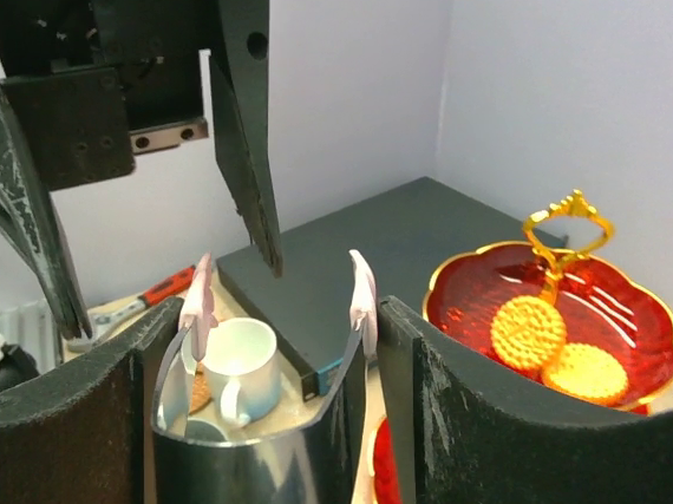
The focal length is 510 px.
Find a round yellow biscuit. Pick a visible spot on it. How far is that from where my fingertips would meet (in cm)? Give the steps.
Where the fingertips would meet: at (281, 307), depth ≈ 15.0 cm
Round yellow biscuit: at (529, 326), depth ≈ 33.2 cm
Forward = object depth − fingertip depth = 33.2 − 15.0 = 18.2 cm
Right of the fingertips ≈ 16.0 cm
Down from the fingertips ≈ 3.1 cm
Straight-line distance = √(forward² + right² + down²) = √(18.2² + 16.0² + 3.1²) = 24.4 cm
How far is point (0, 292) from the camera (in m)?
0.778
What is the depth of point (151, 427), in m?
0.102
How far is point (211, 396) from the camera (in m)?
0.586
